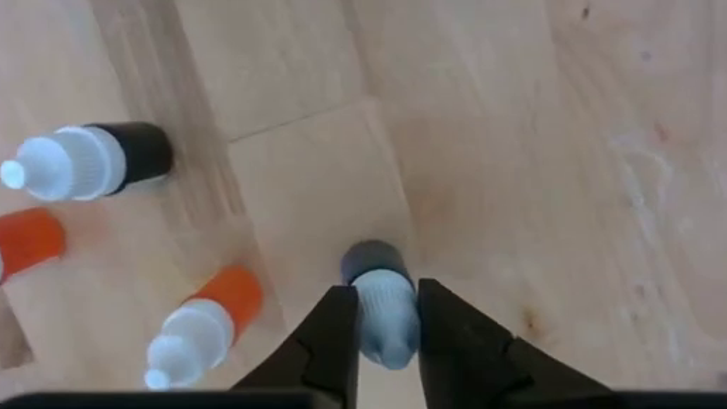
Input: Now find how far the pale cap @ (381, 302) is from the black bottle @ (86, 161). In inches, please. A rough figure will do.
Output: 3 in.
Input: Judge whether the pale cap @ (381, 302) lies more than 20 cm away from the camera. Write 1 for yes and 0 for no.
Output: 0
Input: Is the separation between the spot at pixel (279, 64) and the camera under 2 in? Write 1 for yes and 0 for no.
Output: 0
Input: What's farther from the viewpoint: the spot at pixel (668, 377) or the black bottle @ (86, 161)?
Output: The spot at pixel (668, 377).
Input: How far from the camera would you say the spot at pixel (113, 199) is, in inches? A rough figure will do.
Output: 5 in.
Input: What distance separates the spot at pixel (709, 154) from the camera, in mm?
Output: 122 mm.
